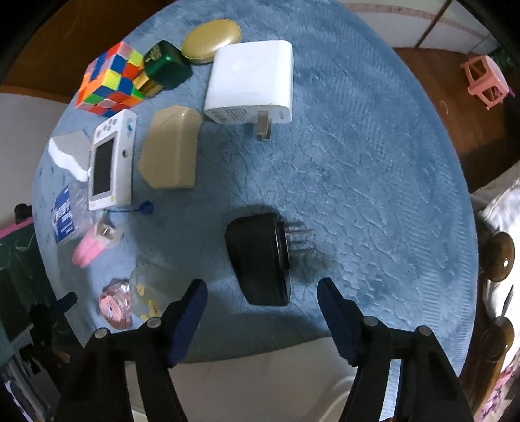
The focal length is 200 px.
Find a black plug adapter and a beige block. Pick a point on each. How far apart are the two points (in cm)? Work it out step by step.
Black plug adapter: at (260, 256), depth ≈ 11.3 cm
Beige block: at (172, 149), depth ≈ 11.6 cm
Difference in the image plane ≈ 8.9 cm
Depth difference = 11.6 - 11.3 = 0.3 cm
Distance = √(difference in the image plane² + depth difference²) = √(8.9² + 0.3²) = 8.9 cm
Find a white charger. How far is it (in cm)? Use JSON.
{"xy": [252, 84], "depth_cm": 9.1}
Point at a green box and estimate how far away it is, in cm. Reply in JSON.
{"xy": [166, 67], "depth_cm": 10.3}
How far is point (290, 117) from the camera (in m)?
0.108
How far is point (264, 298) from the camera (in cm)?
12.2
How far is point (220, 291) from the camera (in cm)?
14.0
